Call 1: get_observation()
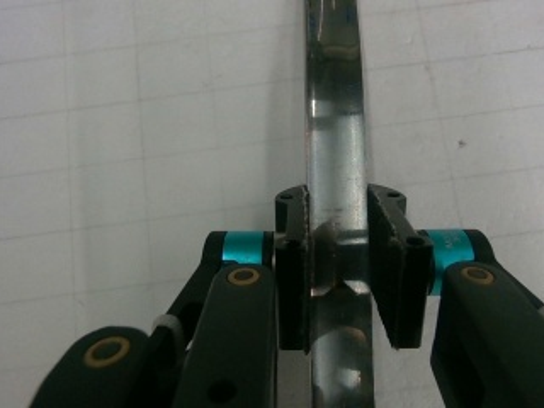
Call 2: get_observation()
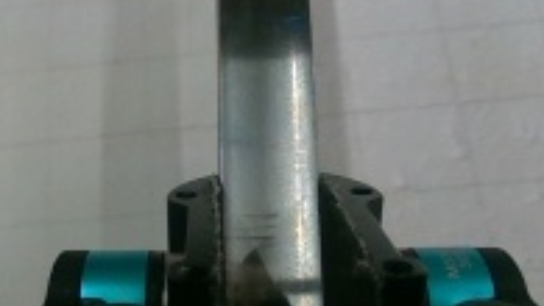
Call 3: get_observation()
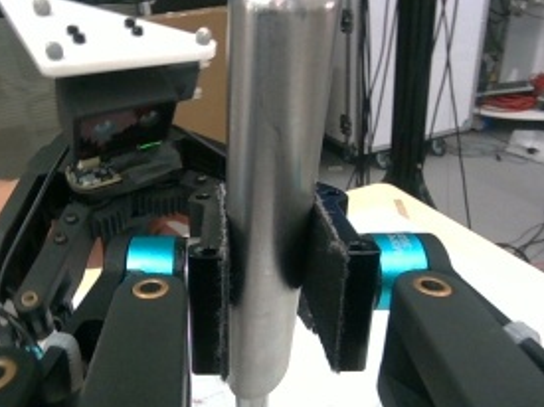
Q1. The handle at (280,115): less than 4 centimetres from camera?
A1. No

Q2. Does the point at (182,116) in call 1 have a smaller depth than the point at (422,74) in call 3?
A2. Yes

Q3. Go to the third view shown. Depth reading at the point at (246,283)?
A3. 9.4 centimetres

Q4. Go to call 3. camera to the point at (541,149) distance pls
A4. 240.8 centimetres

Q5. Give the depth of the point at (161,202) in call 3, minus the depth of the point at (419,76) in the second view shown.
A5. 3.8 centimetres

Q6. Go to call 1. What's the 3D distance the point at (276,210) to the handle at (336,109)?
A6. 3.0 centimetres

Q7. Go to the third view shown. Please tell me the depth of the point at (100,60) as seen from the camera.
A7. 14.8 centimetres

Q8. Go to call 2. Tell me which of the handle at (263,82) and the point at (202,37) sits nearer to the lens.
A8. The handle at (263,82)

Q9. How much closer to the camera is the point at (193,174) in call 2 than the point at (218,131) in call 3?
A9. 169.1 centimetres

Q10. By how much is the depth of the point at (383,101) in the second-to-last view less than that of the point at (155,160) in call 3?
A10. 4.2 centimetres

